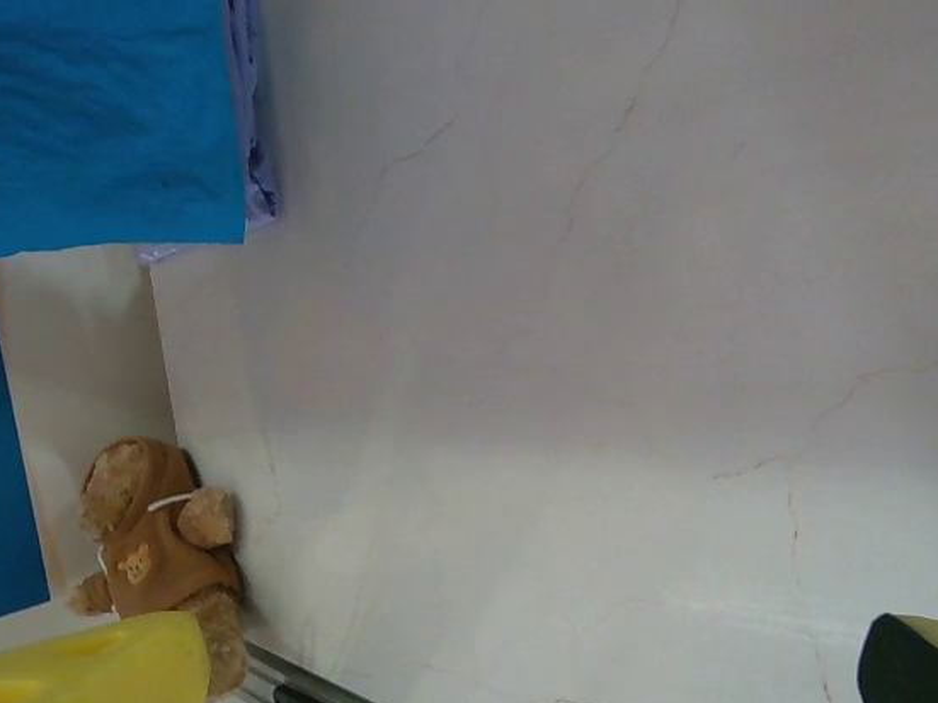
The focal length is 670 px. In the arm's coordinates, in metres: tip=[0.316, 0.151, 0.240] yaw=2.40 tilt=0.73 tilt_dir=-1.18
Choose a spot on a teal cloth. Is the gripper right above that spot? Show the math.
Teal cloth: at (111, 131)
Spot straight below the gripper: (893, 414)
Gap right in the picture ~ -0.413 m
Gap up in the picture ~ 0.143 m
Picture right, in the arm's axes = (cos(yaw), sin(yaw)) = (cos(2.40), sin(2.40)) = (-0.737, 0.675)
Picture up, in the arm's axes = (-sin(yaw), cos(yaw)) = (-0.675, -0.737)
Move = gap right * picture right + gap up * picture up = -0.413 * (-0.737, 0.675) + 0.143 * (-0.675, -0.737) = (0.208, -0.384) m
Target = tip + move = (0.316, 0.151) + (0.208, -0.384) = (0.524, -0.233) m
Length of the move = sqrt(0.208**2 + (-0.384)**2) = 0.437 m
Lined up (within 0.02 m)? 0.437 >= 0.02, so no
